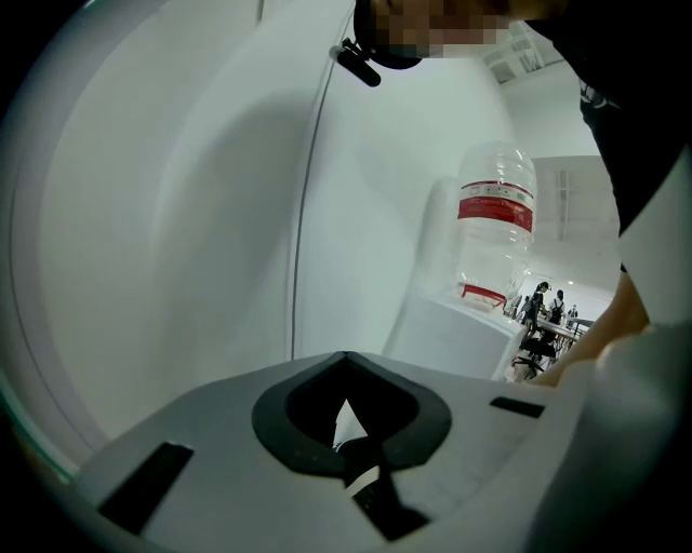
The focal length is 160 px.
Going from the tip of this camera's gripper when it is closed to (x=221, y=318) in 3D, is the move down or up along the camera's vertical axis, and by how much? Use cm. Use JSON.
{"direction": "down", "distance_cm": 2.9}

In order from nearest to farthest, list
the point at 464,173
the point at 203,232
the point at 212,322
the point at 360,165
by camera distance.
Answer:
the point at 203,232, the point at 212,322, the point at 360,165, the point at 464,173

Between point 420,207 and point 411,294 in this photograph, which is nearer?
point 420,207

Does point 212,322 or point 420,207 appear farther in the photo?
point 420,207

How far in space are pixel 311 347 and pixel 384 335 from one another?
21.2 centimetres

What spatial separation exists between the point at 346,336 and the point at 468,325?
281mm

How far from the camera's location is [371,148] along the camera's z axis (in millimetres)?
300

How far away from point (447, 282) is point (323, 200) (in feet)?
1.53

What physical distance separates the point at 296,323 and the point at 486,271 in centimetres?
49.8

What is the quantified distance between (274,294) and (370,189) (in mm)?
291

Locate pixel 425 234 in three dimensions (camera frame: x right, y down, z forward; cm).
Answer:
(22.4, -11.2, 42.5)

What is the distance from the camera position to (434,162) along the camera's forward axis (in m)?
0.38

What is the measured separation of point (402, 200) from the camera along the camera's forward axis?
1.202 feet

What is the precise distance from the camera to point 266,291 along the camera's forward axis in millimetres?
286

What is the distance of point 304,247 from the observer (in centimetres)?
29.7

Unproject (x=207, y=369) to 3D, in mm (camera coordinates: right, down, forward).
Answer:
(-303, 209, 261)

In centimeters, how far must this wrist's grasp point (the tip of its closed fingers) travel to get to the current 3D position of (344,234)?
25.3

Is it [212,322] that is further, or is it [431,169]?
[431,169]

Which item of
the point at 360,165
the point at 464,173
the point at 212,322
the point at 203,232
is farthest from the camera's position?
the point at 464,173

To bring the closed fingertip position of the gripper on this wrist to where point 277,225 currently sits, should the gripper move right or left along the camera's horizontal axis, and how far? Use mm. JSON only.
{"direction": "left", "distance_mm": 128}

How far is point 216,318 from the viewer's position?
0.837 ft

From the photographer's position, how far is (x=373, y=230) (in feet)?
1.16

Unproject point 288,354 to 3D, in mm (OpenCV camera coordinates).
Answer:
(-131, 183, 337)

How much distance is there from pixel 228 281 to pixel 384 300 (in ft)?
1.16

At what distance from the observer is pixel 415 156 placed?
0.35 meters

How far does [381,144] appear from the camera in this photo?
30.6 centimetres

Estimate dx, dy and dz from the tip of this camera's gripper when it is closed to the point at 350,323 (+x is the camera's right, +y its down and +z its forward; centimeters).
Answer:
(0.4, 6.7, 27.8)
